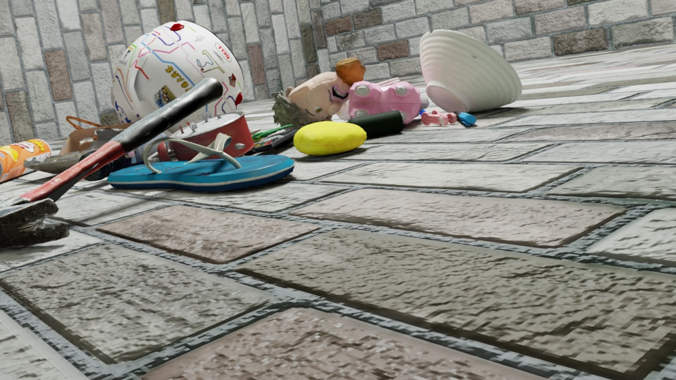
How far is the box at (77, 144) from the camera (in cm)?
102.8
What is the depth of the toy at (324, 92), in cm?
101.3
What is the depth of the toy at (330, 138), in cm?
77.8
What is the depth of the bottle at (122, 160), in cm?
89.1
